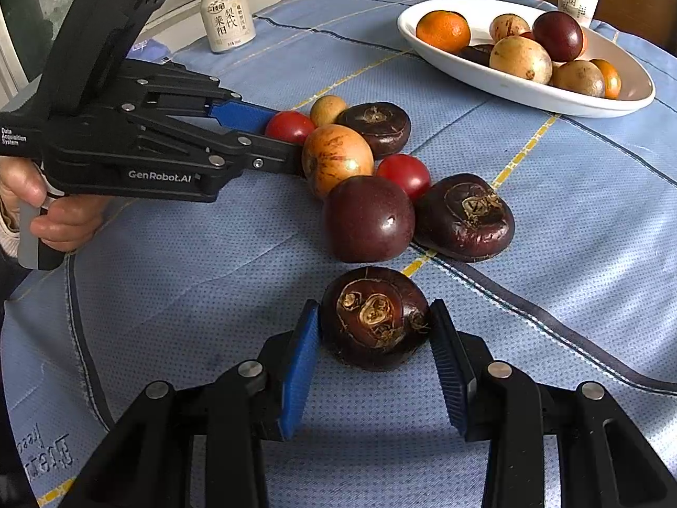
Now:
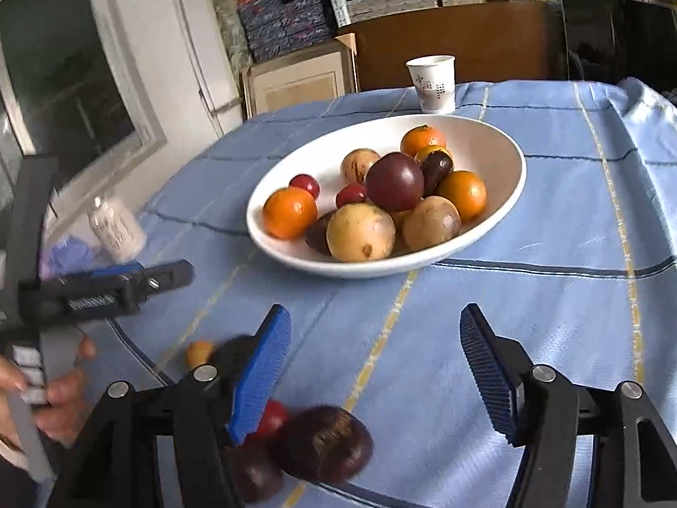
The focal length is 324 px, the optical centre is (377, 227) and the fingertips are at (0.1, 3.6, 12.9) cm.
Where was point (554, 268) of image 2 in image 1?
[660, 173]
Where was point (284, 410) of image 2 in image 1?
[426, 173]
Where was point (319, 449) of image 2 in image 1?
[468, 213]
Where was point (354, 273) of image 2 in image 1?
[509, 91]
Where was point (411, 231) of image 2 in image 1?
[565, 80]
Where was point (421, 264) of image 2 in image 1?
[570, 107]
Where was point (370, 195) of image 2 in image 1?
[537, 37]
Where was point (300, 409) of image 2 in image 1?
[441, 178]
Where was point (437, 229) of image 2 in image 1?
[590, 86]
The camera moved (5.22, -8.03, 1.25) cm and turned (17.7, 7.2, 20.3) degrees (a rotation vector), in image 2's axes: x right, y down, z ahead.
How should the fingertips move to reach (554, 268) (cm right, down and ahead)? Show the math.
Same point in image 1: (660, 173)
Lens distortion: too large to triangulate
Depth by eye ≈ 19.8 cm
Right of the camera ≈ 12.2 cm
Down from the camera ≈ 2.8 cm
Offset = (right, down, depth) - fingertips = (12.2, 2.8, 19.8) - (0.1, 3.6, 12.9) = (12.1, -0.8, 6.9) cm
Is that point where the fingertips would close? no
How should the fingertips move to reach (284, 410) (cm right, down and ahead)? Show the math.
Same point in image 1: (426, 173)
Lens distortion: too large to triangulate
Depth by eye ≈ 14.7 cm
Right of the camera ≈ -4.9 cm
Down from the camera ≈ 9.7 cm
Offset = (right, down, depth) - fingertips = (-4.9, 9.7, 14.7) - (0.1, 3.6, 12.9) = (-5.0, 6.1, 1.8) cm
Is that point where the fingertips would close? no
